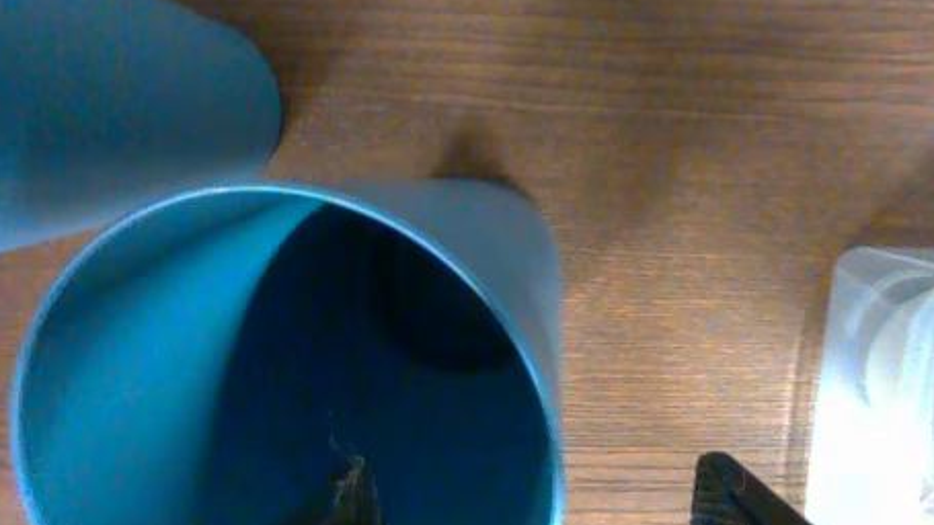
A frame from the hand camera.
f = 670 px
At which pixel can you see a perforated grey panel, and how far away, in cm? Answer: I can't spot any perforated grey panel.
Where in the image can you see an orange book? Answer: The camera can't see the orange book from here.
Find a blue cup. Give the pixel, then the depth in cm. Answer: (278, 419), 18.0 centimeters
